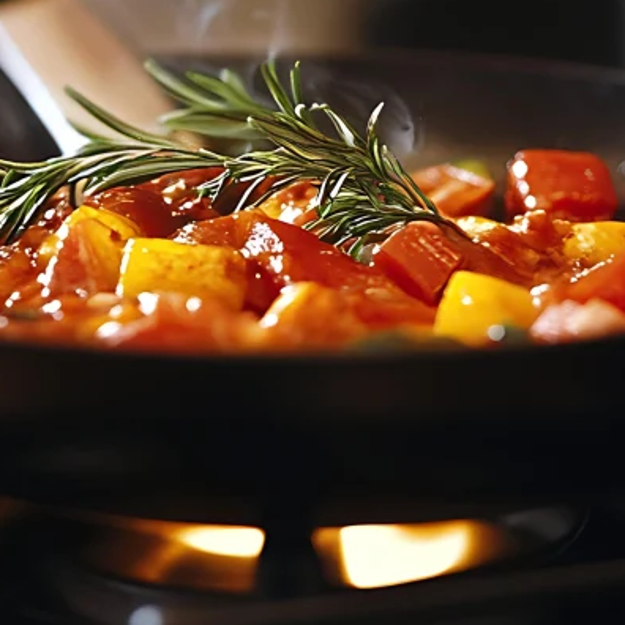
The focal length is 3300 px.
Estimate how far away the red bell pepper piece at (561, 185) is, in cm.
78.8
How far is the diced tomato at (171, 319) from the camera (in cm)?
65.4
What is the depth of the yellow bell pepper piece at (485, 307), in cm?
68.2
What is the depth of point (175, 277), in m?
0.695
